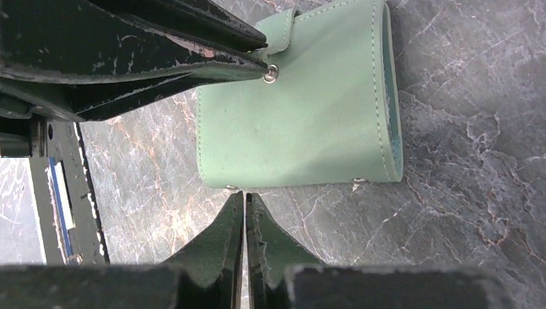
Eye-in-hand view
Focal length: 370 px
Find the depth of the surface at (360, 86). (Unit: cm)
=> 14.6 cm
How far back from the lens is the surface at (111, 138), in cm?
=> 29.0 cm
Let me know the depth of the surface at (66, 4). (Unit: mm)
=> 73 mm
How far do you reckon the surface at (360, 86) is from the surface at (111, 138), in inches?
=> 8.7 in
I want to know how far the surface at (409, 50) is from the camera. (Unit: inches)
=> 5.9 in
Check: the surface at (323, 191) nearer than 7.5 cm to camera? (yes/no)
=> no
